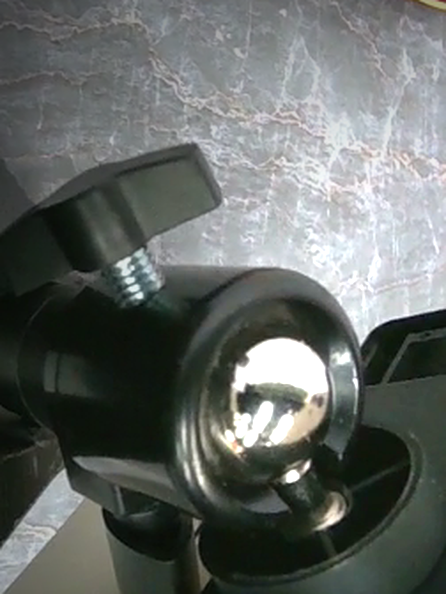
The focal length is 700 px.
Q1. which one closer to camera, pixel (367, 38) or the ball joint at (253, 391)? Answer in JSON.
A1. {"answer": "ball joint at (253, 391)"}

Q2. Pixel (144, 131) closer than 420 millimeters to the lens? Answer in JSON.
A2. {"answer": true}

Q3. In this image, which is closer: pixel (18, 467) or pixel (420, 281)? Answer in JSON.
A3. {"answer": "pixel (18, 467)"}

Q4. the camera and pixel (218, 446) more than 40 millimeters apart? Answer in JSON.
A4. {"answer": true}

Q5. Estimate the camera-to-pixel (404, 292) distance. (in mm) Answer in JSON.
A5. {"answer_mm": 367}

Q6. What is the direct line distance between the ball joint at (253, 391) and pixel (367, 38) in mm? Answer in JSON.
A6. {"answer_mm": 286}

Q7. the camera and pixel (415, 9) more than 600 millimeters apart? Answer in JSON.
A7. {"answer": false}

